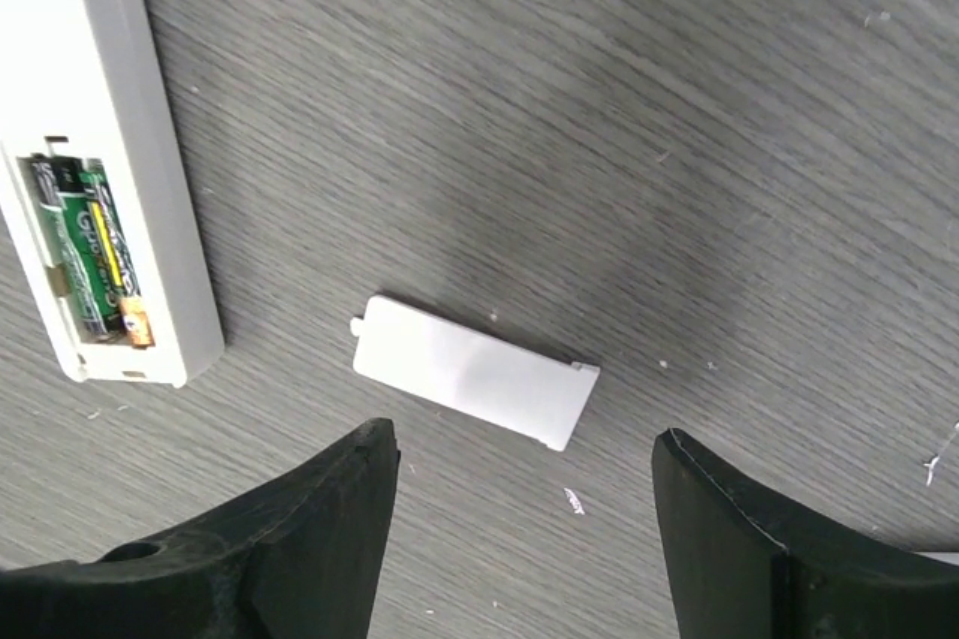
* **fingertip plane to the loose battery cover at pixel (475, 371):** 24 millimeters
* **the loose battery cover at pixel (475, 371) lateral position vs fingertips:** 13 millimeters to the left
